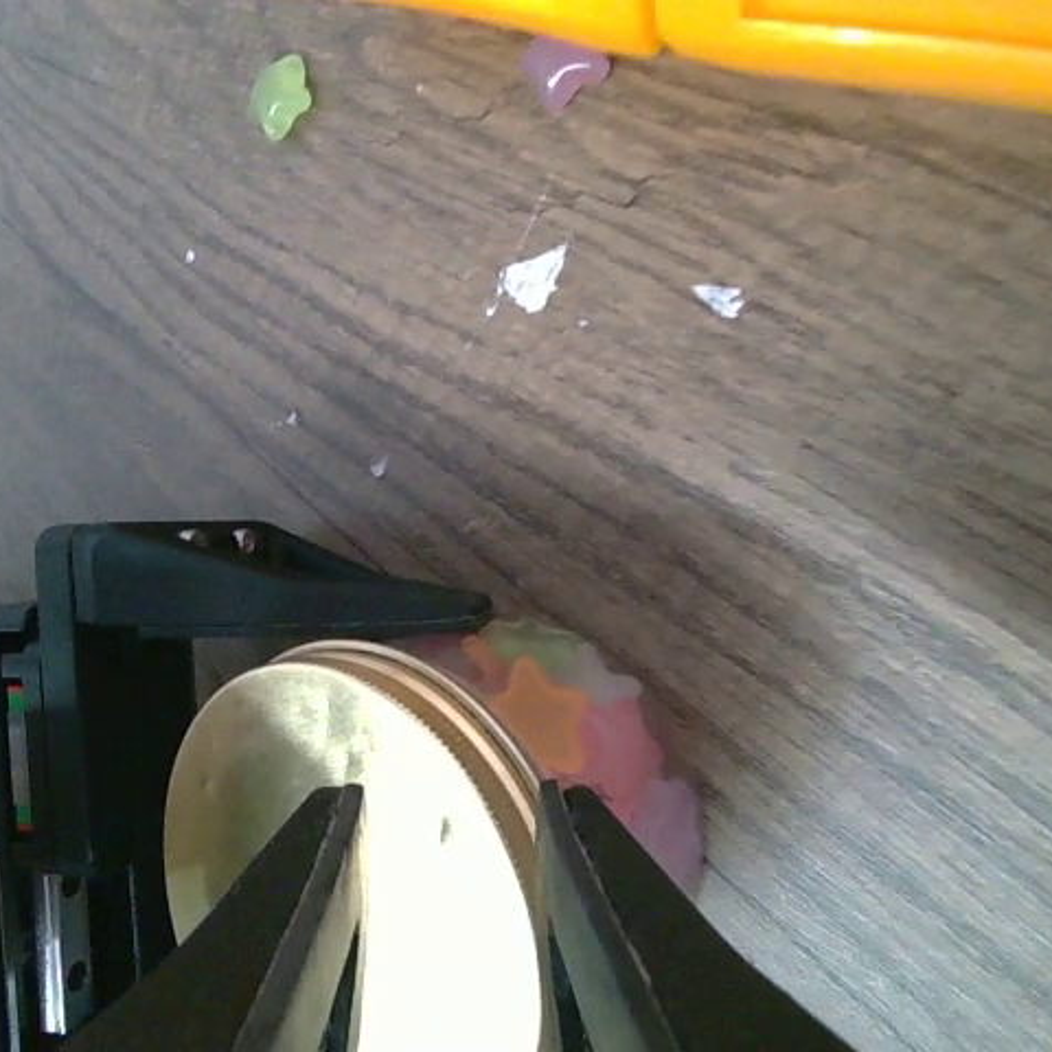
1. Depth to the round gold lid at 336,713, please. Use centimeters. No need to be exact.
13 cm
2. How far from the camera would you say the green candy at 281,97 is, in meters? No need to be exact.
0.23 m
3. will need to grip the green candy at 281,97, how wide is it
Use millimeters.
18 mm
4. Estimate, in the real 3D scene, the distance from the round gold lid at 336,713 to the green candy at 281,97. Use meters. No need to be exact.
0.17 m
